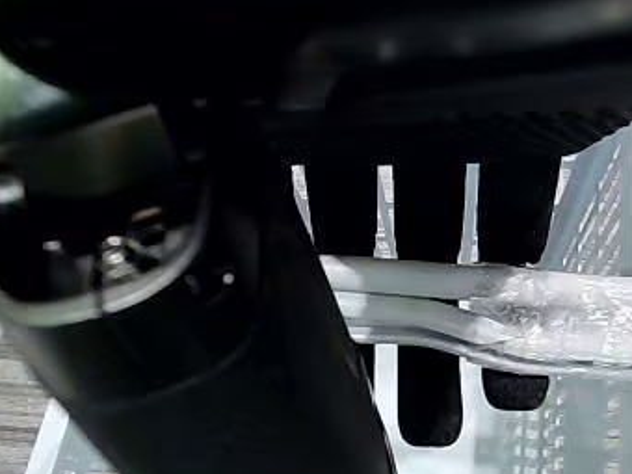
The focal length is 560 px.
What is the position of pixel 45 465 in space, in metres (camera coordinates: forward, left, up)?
(0.249, 0.119, -0.101)

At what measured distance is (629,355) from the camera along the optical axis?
0.101 meters

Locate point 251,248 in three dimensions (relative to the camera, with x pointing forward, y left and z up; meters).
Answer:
(0.058, 0.006, -0.001)

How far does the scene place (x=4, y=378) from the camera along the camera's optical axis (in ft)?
2.548

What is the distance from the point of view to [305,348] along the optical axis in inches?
2.45

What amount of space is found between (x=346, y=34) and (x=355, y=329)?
65 millimetres

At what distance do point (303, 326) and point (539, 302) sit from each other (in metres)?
0.060

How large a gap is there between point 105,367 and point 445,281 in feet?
0.213

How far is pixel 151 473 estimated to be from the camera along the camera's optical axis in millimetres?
62

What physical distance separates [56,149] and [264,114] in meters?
0.019

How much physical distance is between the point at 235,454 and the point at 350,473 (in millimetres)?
18

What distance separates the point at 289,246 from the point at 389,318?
0.160 feet

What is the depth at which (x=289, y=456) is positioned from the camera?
65 mm

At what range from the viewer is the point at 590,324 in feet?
0.339

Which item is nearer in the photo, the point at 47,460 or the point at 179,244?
the point at 179,244

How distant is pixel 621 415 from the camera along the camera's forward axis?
214 mm

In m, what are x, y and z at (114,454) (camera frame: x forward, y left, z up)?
(0.061, 0.022, -0.024)

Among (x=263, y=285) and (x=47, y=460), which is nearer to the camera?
(x=263, y=285)

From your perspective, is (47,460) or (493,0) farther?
(47,460)

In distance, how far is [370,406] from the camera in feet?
0.246

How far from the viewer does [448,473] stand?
0.416 metres
